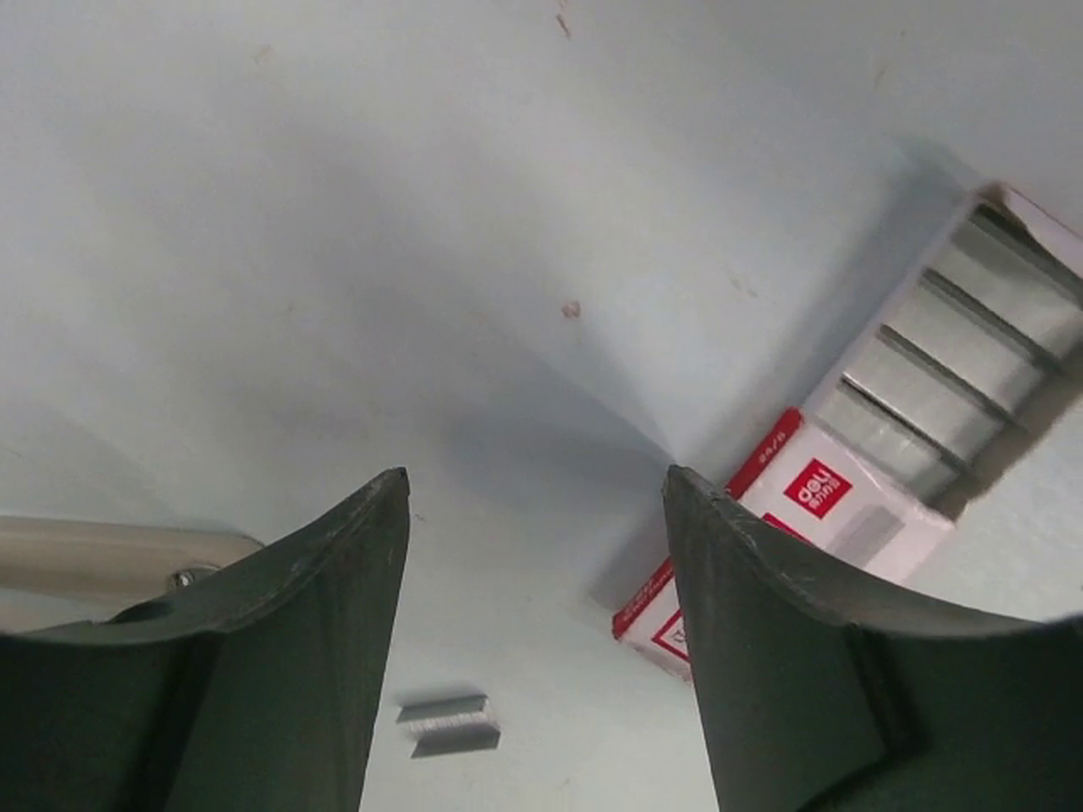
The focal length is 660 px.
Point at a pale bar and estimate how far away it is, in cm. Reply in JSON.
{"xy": [85, 548], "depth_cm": 18.2}
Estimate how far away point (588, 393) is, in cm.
15.0
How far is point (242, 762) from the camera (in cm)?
7.1
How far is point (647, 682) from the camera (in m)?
0.17
